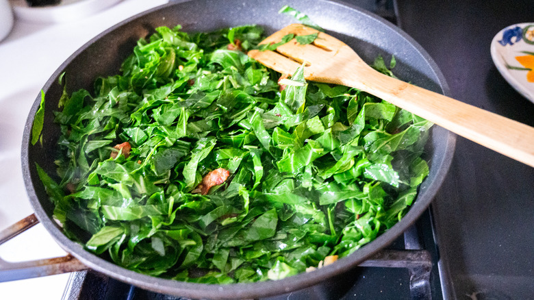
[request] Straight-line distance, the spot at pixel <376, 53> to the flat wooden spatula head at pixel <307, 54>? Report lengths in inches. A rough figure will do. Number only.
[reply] 2
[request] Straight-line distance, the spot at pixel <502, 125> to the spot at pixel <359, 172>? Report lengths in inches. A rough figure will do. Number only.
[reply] 3
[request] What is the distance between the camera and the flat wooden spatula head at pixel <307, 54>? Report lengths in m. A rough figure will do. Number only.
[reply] 0.33
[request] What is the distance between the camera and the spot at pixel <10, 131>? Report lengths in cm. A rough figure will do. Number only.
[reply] 35
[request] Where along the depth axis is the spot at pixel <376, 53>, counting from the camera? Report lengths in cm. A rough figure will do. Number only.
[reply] 35
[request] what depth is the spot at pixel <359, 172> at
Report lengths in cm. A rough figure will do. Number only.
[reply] 27
